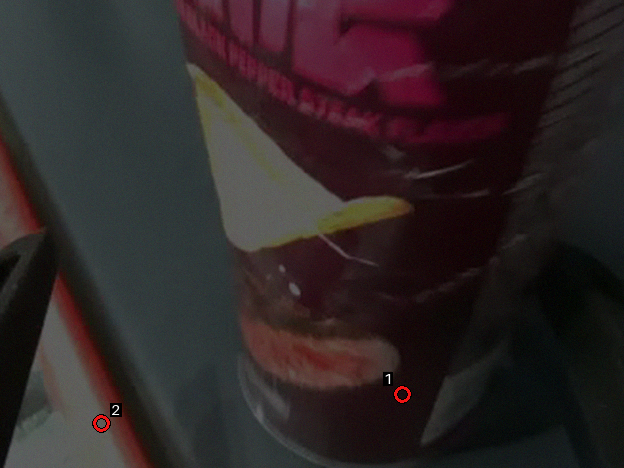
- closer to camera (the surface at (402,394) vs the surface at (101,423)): surface at (402,394)
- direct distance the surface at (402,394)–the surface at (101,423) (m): 0.094
